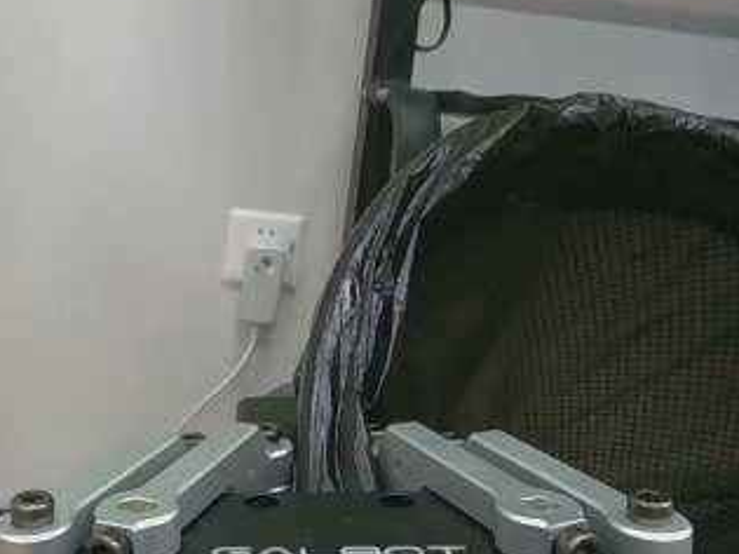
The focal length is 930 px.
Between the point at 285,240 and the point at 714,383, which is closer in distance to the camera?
the point at 714,383

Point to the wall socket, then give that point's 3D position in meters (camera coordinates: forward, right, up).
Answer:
[240,233], at (1.034, -0.147, 0.049)

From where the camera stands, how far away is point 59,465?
1043 mm

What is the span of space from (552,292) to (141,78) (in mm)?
788

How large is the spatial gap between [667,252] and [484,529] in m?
0.158

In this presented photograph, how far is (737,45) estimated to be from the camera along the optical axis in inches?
44.21

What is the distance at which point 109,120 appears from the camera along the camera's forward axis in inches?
38.75

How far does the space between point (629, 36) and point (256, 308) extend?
1.753 feet

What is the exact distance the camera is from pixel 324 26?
3.325ft

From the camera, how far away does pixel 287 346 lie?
106.8 cm

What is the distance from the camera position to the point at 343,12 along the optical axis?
101.5cm

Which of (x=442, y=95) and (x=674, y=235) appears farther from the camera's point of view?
(x=442, y=95)

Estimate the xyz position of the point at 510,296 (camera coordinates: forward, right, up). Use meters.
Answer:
(0.287, 0.042, -0.006)

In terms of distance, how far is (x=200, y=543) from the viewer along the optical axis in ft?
0.492

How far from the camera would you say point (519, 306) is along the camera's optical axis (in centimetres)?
28.9

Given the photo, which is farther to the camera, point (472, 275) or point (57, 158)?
point (57, 158)

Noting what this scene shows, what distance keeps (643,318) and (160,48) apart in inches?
31.45

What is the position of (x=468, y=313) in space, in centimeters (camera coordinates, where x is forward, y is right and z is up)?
(28.2, 2.8, -1.0)
